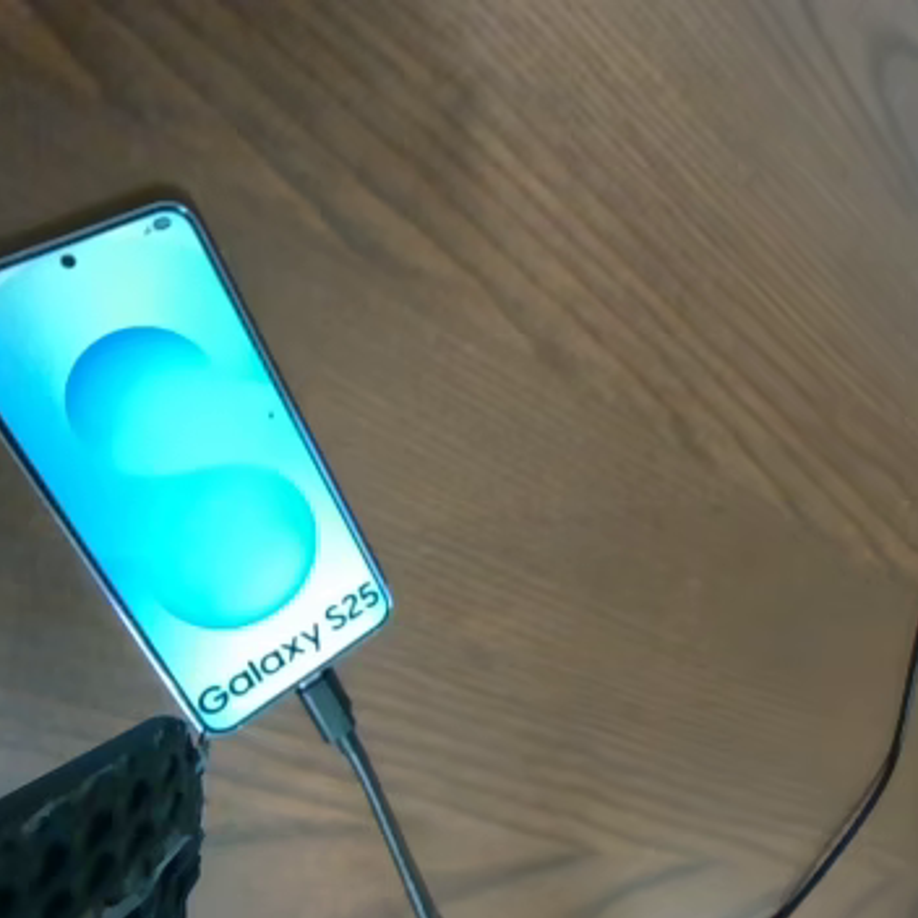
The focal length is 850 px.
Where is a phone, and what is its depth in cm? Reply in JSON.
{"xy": [92, 329], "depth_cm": 22.3}
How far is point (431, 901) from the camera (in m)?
0.319
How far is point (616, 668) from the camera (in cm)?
36.9
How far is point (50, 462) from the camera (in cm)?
22.1
